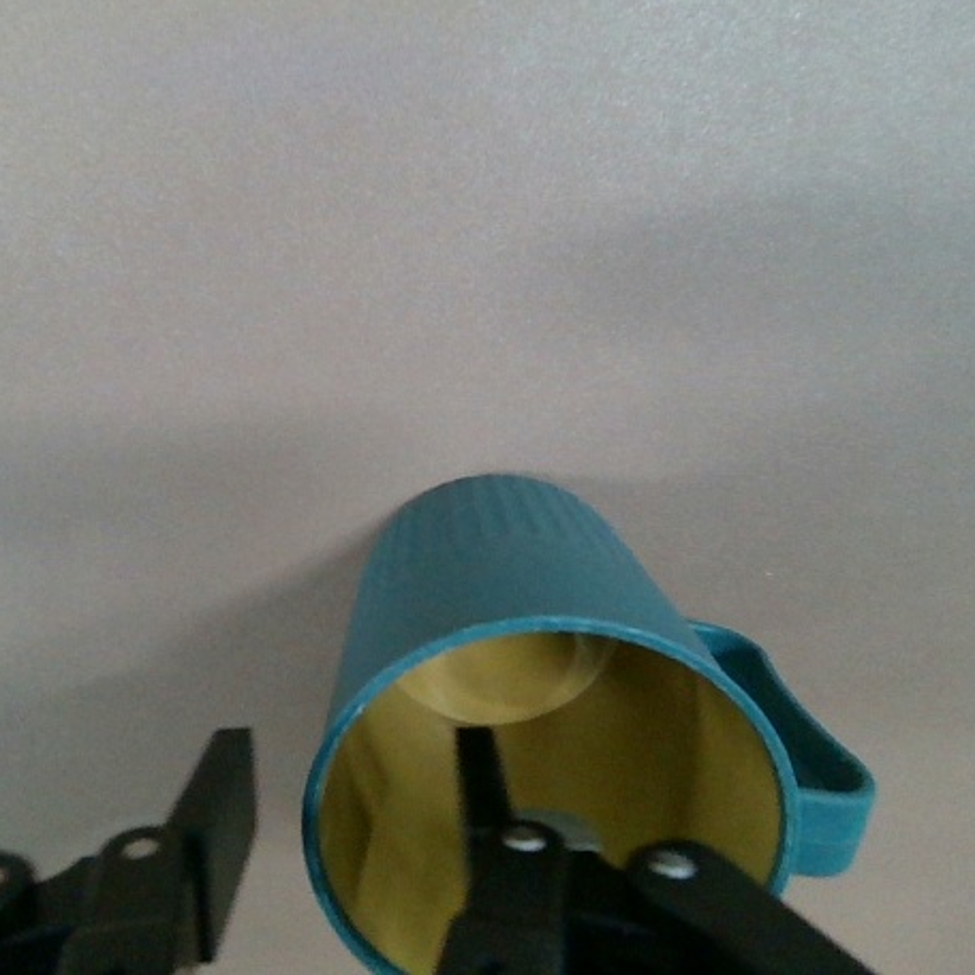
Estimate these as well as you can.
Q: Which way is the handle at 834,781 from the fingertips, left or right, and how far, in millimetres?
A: 96 to the right
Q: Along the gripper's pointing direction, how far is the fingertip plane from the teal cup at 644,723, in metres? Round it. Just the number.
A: 0.02
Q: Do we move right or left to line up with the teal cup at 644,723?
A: right
